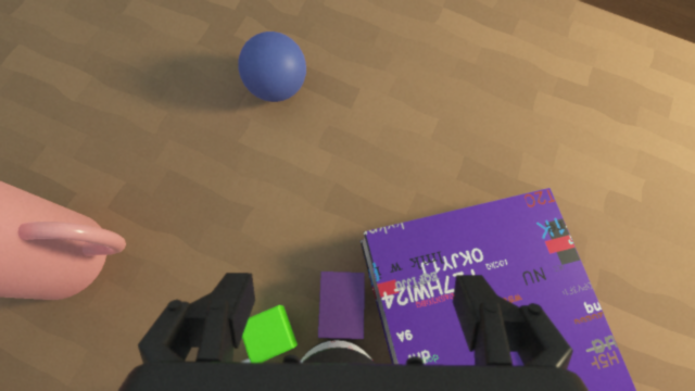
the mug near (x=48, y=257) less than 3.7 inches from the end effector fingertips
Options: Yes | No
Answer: No
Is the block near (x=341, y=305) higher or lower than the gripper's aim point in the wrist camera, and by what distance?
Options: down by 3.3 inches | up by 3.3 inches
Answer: down by 3.3 inches
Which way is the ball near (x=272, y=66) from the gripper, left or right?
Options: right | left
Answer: left
